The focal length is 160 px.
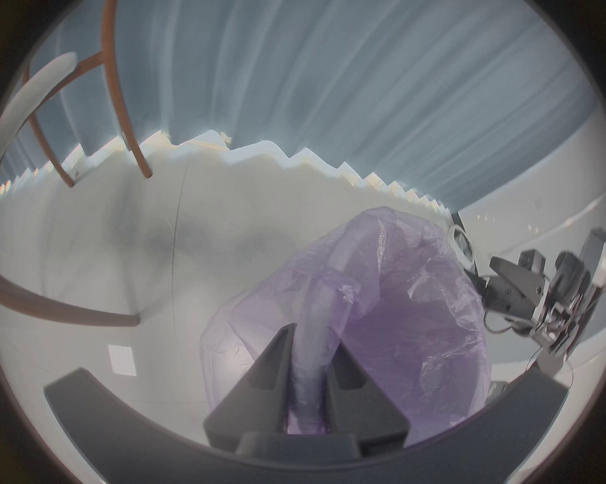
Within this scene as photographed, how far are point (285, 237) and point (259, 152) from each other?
37.3 cm

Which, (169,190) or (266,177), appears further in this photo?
(266,177)

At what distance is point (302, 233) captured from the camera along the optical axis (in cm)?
54.4

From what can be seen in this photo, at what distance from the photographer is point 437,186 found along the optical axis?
91.8cm

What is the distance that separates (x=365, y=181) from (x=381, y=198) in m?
0.135

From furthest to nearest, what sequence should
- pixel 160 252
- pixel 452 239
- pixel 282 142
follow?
1. pixel 452 239
2. pixel 282 142
3. pixel 160 252

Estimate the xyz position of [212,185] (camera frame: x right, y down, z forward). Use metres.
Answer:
(-0.286, -0.181, 0.466)

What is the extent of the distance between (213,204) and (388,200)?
88.1 cm

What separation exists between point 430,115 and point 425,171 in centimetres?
45.8

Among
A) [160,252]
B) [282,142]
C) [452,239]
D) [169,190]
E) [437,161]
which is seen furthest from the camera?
[452,239]

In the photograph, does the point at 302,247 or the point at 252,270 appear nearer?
the point at 252,270

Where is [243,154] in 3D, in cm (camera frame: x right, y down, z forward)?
(-22.6, -33.6, 55.7)

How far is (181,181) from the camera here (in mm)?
423

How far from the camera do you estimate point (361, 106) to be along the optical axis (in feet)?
1.470

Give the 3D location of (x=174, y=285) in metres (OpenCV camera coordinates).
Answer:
(-0.317, 0.106, 0.333)

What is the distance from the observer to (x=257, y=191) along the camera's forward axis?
1.730 feet

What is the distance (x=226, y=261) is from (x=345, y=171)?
2.295 feet

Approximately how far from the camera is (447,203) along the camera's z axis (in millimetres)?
1254

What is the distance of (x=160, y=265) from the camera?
332 mm

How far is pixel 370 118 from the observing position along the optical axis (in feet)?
1.535

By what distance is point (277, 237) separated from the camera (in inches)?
19.73

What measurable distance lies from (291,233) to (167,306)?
1.326ft

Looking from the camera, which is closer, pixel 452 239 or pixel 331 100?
pixel 331 100
